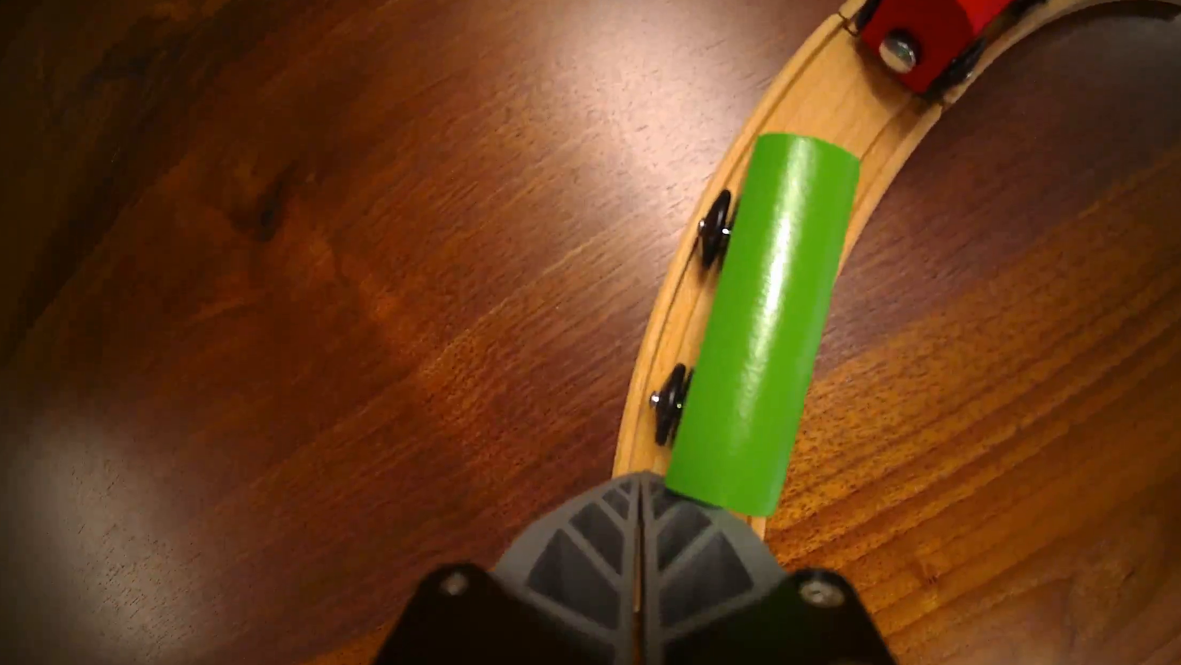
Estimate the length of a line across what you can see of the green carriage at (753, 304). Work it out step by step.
True size ~ 7.6 cm
Edge pixels: (701, 500), (798, 136)
Size in pixels = sqrt((798 - 701)**2 + (500 - 136)**2) = 377 px
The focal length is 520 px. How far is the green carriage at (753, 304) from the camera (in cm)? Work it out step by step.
Distance = focal length * true size / size in pixels = 520 * 7.6 / 377 = 10.5 cm
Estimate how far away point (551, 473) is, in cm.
14.3
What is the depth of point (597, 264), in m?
0.143
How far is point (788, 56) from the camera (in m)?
0.141
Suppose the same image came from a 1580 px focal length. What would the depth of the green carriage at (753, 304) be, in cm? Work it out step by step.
Distance = focal length * true size / size in pixels = 1580 * 7.6 / 377 = 31.9 cm
